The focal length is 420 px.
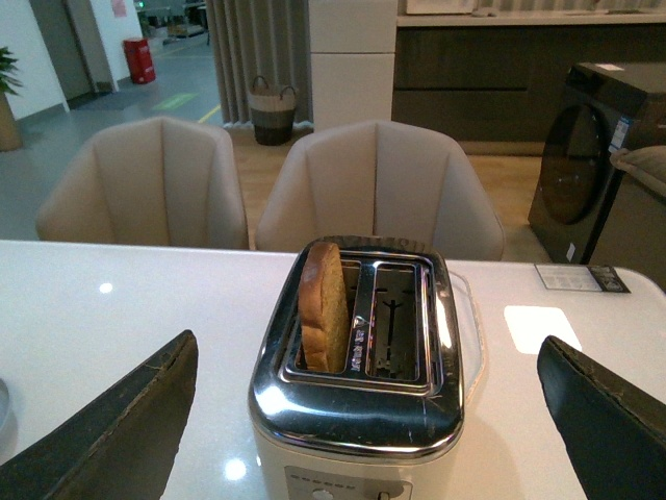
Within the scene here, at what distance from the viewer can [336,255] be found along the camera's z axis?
1.227 ft

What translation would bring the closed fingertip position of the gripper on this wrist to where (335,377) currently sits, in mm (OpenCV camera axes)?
(-6, 63, 190)

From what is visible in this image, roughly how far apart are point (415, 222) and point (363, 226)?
115 mm

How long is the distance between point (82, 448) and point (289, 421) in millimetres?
215

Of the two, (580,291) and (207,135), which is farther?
(207,135)

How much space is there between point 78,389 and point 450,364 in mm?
466

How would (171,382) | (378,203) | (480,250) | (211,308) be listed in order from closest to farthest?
(171,382) → (211,308) → (480,250) → (378,203)

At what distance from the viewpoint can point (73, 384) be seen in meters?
0.520

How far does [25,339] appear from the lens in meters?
0.592

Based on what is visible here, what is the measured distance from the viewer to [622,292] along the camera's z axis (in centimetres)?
67.4

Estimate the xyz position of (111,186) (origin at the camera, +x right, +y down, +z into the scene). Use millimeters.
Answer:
(-510, -157, 949)

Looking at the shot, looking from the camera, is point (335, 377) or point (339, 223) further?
point (339, 223)

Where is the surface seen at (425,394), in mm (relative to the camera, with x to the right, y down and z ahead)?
(62, 94, 278)

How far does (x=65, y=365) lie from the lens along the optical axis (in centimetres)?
54.9

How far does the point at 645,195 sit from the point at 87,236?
5.726 feet

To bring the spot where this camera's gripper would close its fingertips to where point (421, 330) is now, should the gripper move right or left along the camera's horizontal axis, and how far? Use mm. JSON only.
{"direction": "right", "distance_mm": 63}

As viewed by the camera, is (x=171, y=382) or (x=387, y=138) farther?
(x=387, y=138)

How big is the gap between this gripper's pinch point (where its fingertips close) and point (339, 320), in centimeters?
26.5

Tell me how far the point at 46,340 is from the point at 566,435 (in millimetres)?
688

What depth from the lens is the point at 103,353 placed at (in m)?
0.569

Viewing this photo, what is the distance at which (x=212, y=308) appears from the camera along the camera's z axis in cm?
65.0

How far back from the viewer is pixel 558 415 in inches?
3.60

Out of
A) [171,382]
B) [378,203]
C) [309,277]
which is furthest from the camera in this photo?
[378,203]

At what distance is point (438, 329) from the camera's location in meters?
0.332

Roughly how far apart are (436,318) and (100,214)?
0.883 metres

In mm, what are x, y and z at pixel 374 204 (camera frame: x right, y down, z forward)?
(91, -112, 925)

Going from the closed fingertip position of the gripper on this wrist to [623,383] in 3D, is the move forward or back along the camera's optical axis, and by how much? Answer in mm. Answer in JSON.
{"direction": "back", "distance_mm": 20}
